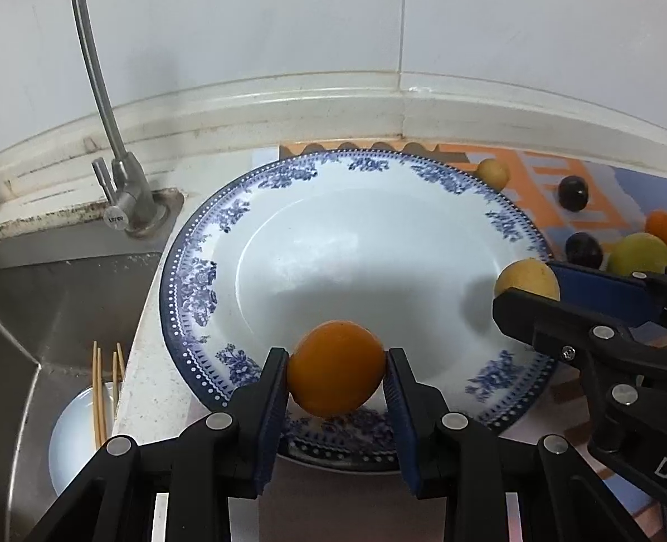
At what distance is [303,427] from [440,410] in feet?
0.180

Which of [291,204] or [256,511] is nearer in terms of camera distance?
[256,511]

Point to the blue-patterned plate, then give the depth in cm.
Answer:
(195, 277), 16.8 cm

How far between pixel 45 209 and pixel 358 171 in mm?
312

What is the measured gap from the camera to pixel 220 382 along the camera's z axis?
126 mm

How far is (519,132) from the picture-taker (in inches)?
11.24

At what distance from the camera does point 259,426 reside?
78mm

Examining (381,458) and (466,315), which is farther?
(466,315)

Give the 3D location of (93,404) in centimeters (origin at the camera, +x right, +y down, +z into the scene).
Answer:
(-23.3, 12.9, 25.4)

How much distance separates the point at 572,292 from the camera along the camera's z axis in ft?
0.398

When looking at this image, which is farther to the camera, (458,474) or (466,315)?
(466,315)

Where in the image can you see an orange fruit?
(337, 369)

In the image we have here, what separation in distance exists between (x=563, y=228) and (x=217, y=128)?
0.293 metres

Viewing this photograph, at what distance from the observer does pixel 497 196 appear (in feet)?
0.690

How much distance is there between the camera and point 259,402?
0.087 m

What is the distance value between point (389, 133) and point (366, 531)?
0.960ft

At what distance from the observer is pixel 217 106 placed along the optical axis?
261mm

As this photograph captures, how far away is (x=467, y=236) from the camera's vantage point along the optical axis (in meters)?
0.196

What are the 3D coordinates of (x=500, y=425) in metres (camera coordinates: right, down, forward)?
(0.063, 0.059, 0.110)
